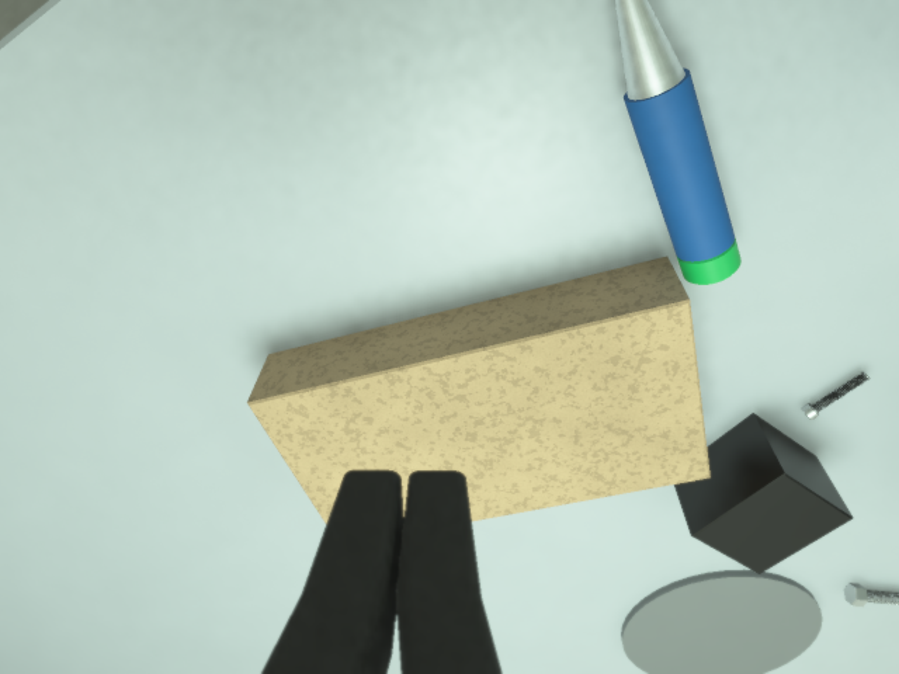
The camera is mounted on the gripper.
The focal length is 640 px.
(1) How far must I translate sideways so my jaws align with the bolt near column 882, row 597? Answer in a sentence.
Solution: Centering the tool tip on the bolt near column 882, row 597 calls for a sideways translation of 21.7 cm to the right.
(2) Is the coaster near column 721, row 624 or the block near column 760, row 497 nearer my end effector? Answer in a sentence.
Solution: Between the coaster near column 721, row 624 and the block near column 760, row 497, the end effector is closest to the block.
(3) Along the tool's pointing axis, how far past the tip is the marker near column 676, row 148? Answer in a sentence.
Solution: Ignoring sideways offset, the marker near column 676, row 148 is ahead of the fingertips along the approach axis by 10.6 cm.
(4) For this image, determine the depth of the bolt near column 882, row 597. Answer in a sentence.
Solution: The bolt near column 882, row 597 is at a depth of 31.8 cm.
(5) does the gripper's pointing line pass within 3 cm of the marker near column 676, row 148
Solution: no
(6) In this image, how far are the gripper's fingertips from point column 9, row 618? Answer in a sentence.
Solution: Point column 9, row 618 is located 36.8 cm from the end effector's fingertips.
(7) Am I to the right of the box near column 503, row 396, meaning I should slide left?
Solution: no
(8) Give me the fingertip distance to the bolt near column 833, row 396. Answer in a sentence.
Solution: The gap between the jaw tips and the bolt near column 833, row 396 is about 20.9 cm.
